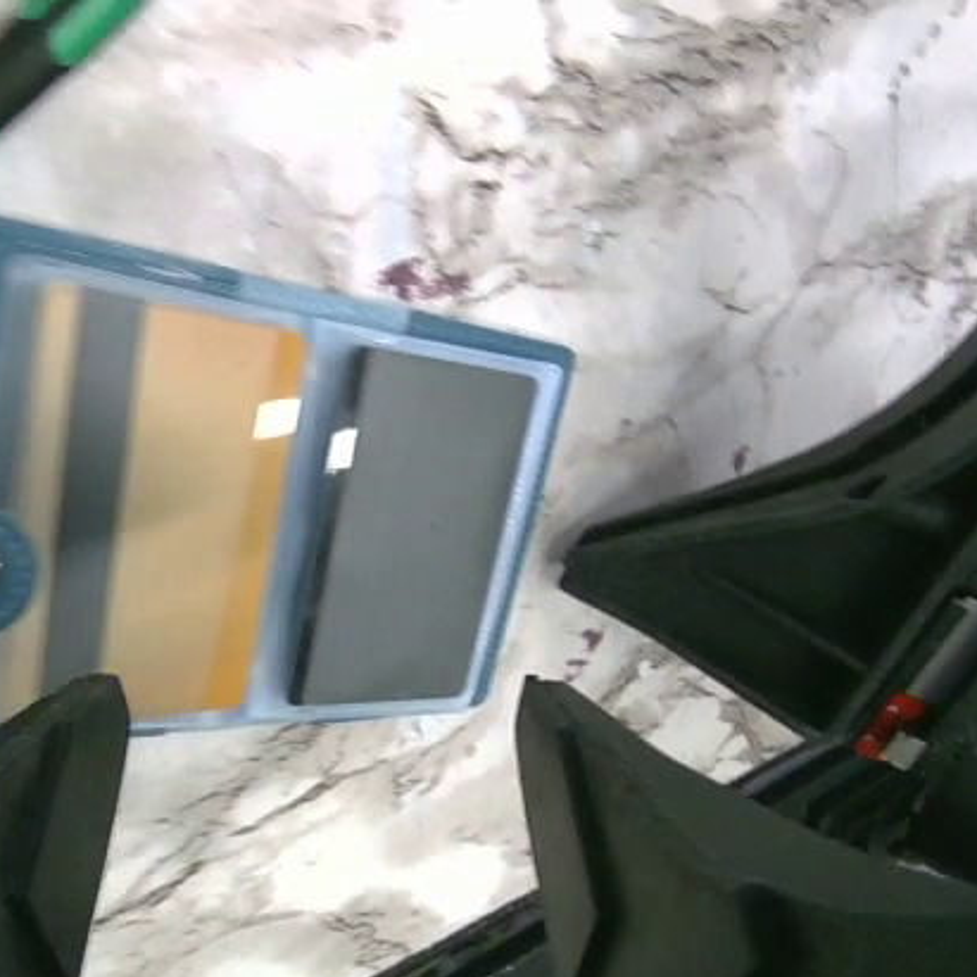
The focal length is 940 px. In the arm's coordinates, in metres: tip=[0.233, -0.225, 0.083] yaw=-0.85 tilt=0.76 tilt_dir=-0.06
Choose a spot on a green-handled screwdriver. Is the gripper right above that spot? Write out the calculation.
Green-handled screwdriver: at (51, 36)
Spot straight below the gripper: (170, 587)
Gap right in the image ≈ -0.016 m
Gap up in the image ≈ 0.100 m
Image right, in the arm's axes = (cos(yaw), sin(yaw)) = (cos(-0.85), sin(-0.85)) = (0.660, -0.751)
Image up, in the arm's axes = (-sin(yaw), cos(yaw)) = (0.751, 0.660)
Move = gap right × image right + gap up × image up = -0.016 × (0.660, -0.751) + 0.100 × (0.751, 0.660) = (0.065, 0.078) m
Target = tip + move = (0.233, -0.225) + (0.065, 0.078) = (0.298, -0.147) m
Distance to move = √(0.065² + 0.078²) = 0.102 m
Lined up (within 0.02 m)? 0.102 ≥ 0.02, so no
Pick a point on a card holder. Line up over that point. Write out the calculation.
Card holder: at (224, 488)
Spot straight below the gripper: (170, 587)
Gap right in the image ≈ 0.014 m
Gap up in the image ≈ 0.020 m
Image right, in the arm's axes = (cos(yaw), sin(yaw)) = (cos(-0.85), sin(-0.85)) = (0.660, -0.751)
Image up, in the arm's axes = (-sin(yaw), cos(yaw)) = (0.751, 0.660)
Move = gap right × image right + gap up × image up = 0.014 × (0.660, -0.751) + 0.020 × (0.751, 0.660) = (0.024, 0.003) m
Target = tip + move = (0.233, -0.225) + (0.024, 0.003) = (0.257, -0.222) m
Distance to move = √(0.024² + 0.003²) = 0.024 m
Lined up to begin with (within 0.02 m)? 0.024 ≥ 0.02, so no
